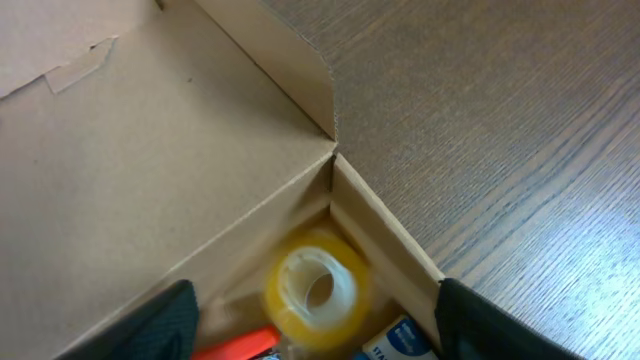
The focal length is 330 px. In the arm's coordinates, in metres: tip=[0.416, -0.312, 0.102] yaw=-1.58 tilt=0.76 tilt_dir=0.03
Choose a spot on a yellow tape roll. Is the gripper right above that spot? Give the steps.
Yellow tape roll: at (321, 325)
Where the gripper would land: (325, 289)
Gap right in the picture ≈ -0.002 m
Gap up in the picture ≈ -0.019 m
Picture right, in the arm's axes = (cos(yaw), sin(yaw)) = (cos(-1.58), sin(-1.58)) = (-0.009, -1.000)
Picture up, in the arm's axes = (-sin(yaw), cos(yaw)) = (1.000, -0.009)
Move = gap right * picture right + gap up * picture up = -0.002 * (-0.009, -1.000) + (-0.019) * (1.000, -0.009) = (-0.019, 0.002) m
Goal = tip + move = (0.416, -0.312) + (-0.019, 0.002) = (0.397, -0.310) m
Length of the move = sqrt((-0.019)^2 + 0.002^2) = 0.019 m
Lined up (within 0.02 m)? 0.019 < 0.02, so yes
